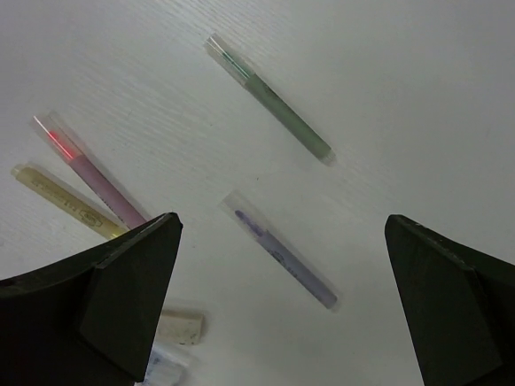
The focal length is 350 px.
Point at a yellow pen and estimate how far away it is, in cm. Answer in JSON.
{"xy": [28, 175], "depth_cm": 24.3}
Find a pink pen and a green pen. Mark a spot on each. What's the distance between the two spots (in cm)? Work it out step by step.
Pink pen: at (50, 129), depth ~ 24.2 cm
Green pen: at (215, 45), depth ~ 24.1 cm
Gap across the image ~ 13.0 cm
Depth gap = 24.2 - 24.1 = 0.1 cm
Straight-line distance = sqrt(gap across the image**2 + depth gap**2) = sqrt(13.0**2 + 0.1**2) = 13.0 cm
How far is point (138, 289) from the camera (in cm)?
11.0
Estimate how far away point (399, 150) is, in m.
0.25
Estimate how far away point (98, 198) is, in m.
0.25
